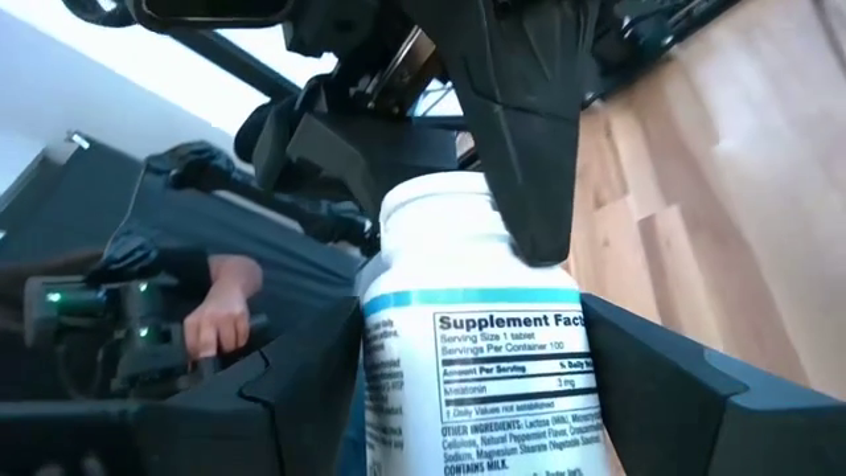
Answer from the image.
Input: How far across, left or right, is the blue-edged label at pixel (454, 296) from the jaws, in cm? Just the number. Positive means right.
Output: -0.6
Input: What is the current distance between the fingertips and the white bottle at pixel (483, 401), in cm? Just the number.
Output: 3.3
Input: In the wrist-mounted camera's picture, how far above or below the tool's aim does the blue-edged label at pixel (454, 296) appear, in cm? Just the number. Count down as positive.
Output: -1.6
